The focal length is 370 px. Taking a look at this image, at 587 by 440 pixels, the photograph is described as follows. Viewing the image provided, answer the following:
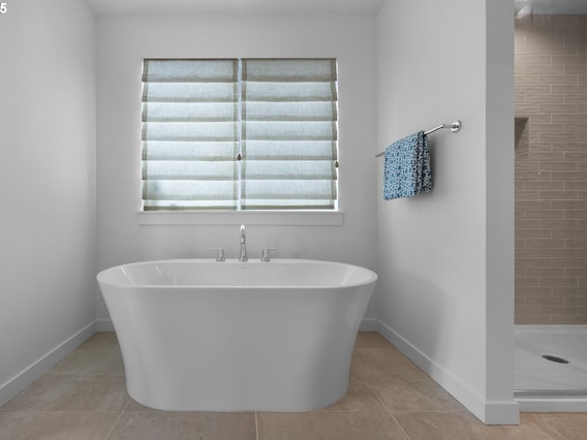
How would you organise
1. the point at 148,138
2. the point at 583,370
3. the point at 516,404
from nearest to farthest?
the point at 516,404 → the point at 583,370 → the point at 148,138

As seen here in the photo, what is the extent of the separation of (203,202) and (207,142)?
1.68ft

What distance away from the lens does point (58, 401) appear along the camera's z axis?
6.11 feet

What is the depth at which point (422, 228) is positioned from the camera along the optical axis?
231 centimetres

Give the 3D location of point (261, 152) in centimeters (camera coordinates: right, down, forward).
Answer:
(-27, -57, 312)

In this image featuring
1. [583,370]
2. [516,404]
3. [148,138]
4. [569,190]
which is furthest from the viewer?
[148,138]

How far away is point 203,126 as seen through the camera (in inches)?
122

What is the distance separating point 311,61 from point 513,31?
5.78ft

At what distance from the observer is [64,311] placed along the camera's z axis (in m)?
2.53

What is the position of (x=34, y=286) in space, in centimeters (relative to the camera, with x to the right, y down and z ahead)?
(-152, 39, 216)

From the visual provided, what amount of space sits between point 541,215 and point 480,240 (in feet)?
3.90

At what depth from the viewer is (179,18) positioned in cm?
304

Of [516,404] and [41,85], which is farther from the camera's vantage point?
[41,85]

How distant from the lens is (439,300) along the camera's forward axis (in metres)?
2.09

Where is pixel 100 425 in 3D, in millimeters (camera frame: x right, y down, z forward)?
(-862, 917, 1645)

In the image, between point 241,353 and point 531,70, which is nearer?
point 241,353

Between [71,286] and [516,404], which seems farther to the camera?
[71,286]

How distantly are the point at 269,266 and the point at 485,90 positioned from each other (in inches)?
69.6

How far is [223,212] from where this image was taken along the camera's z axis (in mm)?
3054

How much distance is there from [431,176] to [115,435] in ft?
6.67

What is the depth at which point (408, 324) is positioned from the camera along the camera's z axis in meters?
2.50

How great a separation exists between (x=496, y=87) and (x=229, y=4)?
2.18m

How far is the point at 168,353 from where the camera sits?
5.80 ft
